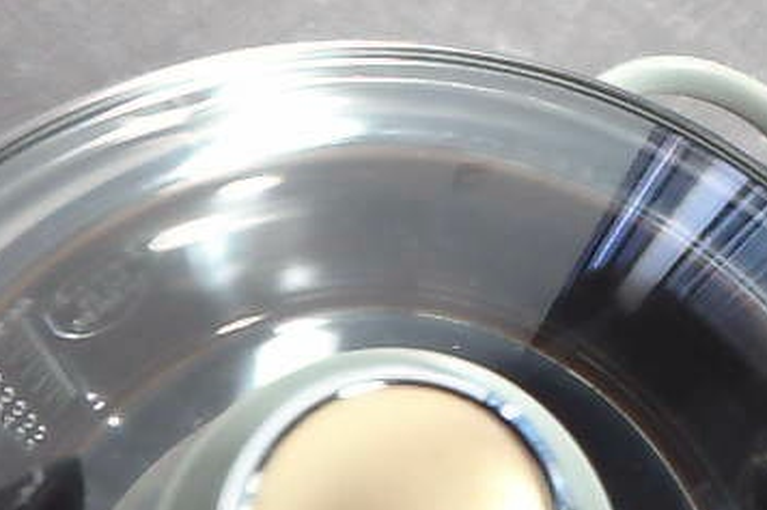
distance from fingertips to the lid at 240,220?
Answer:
11.3 cm
